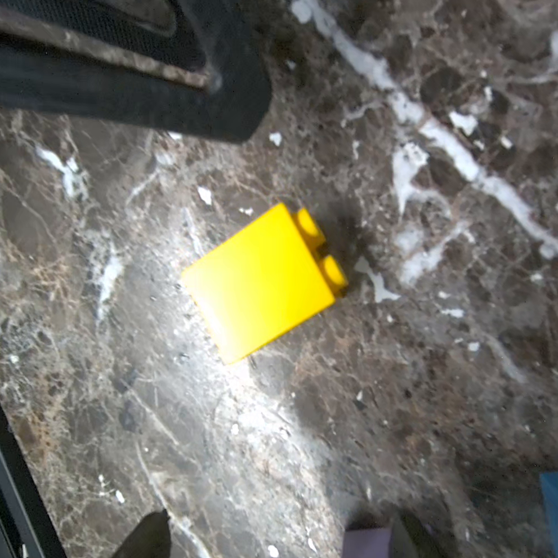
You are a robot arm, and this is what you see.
**Question:** check: width of the large yellow plastic brick @ (263, 282) < 2 centimetres?
**Answer:** No.

